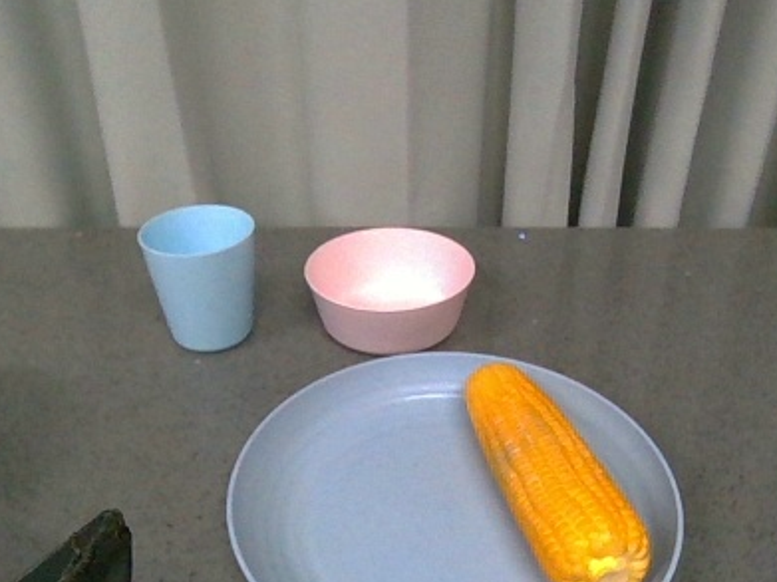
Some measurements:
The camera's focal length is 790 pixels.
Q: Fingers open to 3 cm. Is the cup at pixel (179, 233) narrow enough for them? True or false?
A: False
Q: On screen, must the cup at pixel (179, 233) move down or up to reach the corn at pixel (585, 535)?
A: Down
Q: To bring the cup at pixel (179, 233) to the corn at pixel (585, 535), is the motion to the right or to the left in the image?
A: Right
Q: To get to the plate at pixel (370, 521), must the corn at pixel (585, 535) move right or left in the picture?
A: Left
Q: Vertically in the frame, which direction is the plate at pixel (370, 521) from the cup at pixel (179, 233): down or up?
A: Down
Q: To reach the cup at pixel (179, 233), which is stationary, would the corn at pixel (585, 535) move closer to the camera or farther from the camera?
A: Farther
